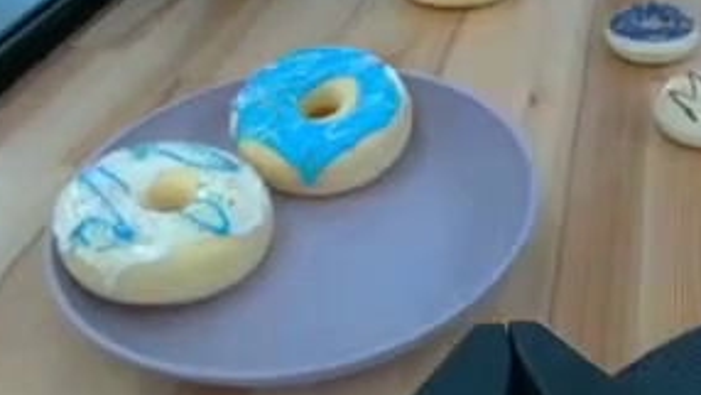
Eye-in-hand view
- Distance (the surface at (158,55), the surface at (202,94)): 10.9 cm.
- which farther the surface at (158,55) vs the surface at (547,310): The surface at (158,55).
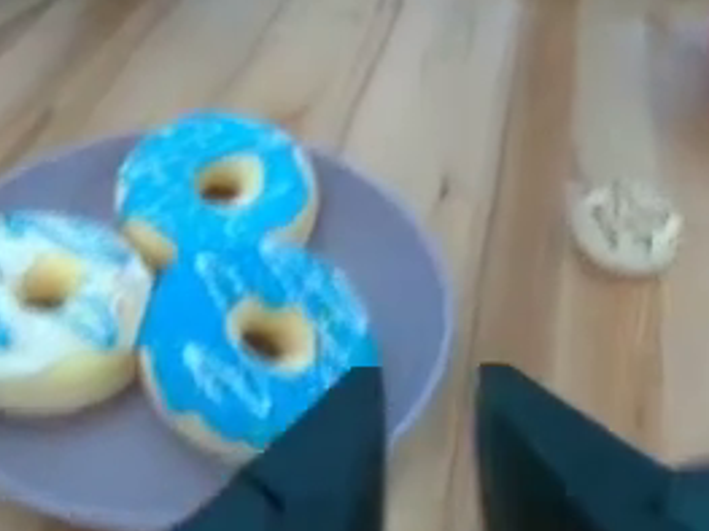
- Distance (the surface at (76,249), the surface at (570,25)): 36.6 cm.
- which farther the surface at (28,98) vs the surface at (76,249): The surface at (28,98).
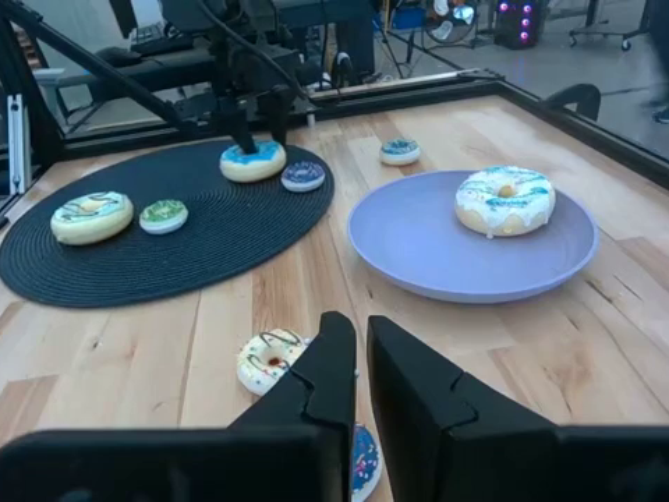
- Distance (the surface at (572,212), the surface at (294,251)): 23.7 cm.
- which farther the surface at (147,31) vs the surface at (325,347): The surface at (147,31).
